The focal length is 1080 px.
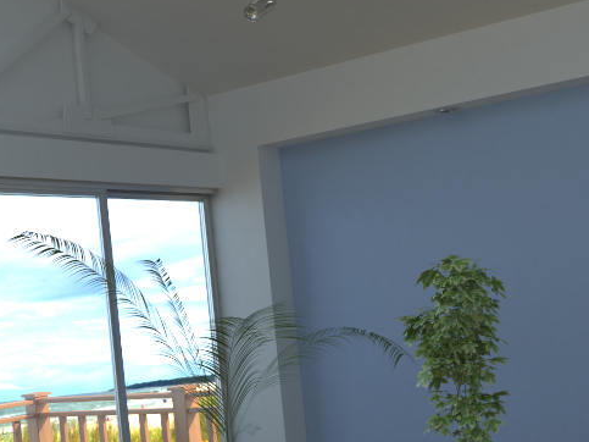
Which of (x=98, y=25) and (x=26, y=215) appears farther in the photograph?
(x=98, y=25)

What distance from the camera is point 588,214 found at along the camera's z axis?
5305mm

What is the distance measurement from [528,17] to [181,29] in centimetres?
184

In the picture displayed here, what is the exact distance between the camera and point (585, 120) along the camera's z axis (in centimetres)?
532

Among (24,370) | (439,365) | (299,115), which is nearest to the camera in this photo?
(439,365)

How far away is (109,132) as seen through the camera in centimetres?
589

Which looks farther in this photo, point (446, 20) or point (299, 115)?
point (299, 115)

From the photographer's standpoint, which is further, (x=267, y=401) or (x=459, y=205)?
(x=267, y=401)

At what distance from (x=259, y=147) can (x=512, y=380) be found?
1998 mm

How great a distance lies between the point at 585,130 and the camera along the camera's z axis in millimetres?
5323

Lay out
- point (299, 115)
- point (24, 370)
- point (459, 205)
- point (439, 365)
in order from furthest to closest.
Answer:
1. point (299, 115)
2. point (459, 205)
3. point (24, 370)
4. point (439, 365)

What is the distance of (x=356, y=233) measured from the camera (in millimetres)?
6141

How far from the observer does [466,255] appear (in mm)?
5713

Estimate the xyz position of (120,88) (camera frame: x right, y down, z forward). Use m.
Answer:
(-0.95, -0.72, 6.08)

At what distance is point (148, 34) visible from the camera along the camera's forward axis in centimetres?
600

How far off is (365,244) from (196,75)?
4.52ft

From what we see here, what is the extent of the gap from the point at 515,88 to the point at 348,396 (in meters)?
2.00

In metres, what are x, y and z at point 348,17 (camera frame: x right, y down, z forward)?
(0.27, -1.02, 5.56)

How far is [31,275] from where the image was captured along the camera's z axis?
212 inches

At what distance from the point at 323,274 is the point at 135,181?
1197 mm

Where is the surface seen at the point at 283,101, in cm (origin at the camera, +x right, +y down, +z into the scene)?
(-6, -67, 621)

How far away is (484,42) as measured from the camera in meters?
5.45

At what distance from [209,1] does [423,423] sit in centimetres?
249
